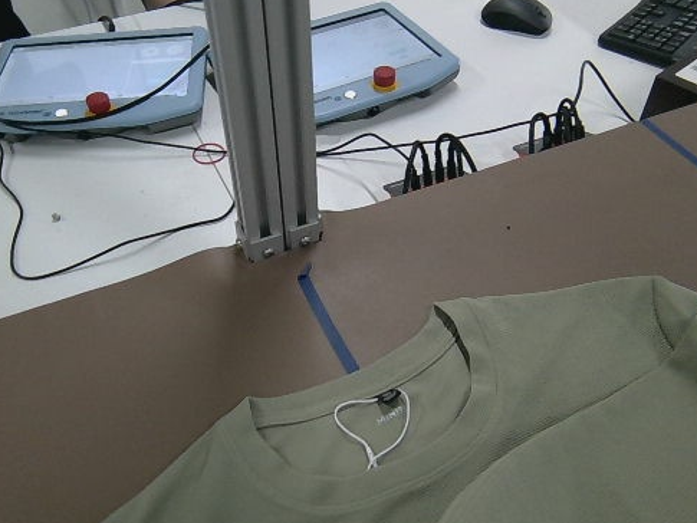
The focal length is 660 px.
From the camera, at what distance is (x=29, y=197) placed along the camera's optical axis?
773mm

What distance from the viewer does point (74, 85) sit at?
905 millimetres

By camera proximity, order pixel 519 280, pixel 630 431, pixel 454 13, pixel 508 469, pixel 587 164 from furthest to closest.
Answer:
pixel 454 13, pixel 587 164, pixel 519 280, pixel 630 431, pixel 508 469

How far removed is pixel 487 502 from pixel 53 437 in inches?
11.24

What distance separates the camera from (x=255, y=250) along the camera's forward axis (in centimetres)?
53.7

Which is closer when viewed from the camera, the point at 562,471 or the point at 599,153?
the point at 562,471

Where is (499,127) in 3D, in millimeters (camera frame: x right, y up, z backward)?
(193, 172, -867)

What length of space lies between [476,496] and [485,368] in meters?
0.108

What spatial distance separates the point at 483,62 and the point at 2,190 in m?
0.668

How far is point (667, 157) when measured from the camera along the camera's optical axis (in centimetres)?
65.3

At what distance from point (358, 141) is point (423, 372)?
1.447 ft

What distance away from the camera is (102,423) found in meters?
0.446

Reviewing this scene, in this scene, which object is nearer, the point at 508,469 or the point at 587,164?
the point at 508,469

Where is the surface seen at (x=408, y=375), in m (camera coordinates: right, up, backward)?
(0.043, -0.082, -0.473)

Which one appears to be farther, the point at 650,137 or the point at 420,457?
the point at 650,137

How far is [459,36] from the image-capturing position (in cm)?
103.3

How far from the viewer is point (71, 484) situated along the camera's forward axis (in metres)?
0.414

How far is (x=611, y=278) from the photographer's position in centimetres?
54.4

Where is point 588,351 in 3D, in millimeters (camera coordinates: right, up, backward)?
(175, -66, -489)

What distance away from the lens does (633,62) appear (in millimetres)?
973

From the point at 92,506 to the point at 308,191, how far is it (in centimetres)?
27.2

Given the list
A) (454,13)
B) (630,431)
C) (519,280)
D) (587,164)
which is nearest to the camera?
(630,431)

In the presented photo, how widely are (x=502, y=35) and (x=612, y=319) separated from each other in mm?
656
